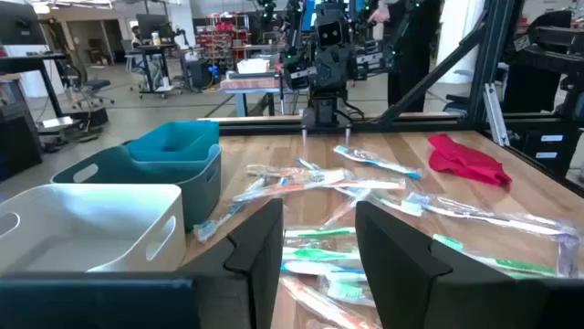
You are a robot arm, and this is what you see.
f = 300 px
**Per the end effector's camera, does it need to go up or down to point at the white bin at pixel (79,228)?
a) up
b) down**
b

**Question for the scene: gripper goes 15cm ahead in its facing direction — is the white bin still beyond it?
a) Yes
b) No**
a

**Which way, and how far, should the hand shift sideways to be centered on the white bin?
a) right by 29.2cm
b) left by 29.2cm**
b

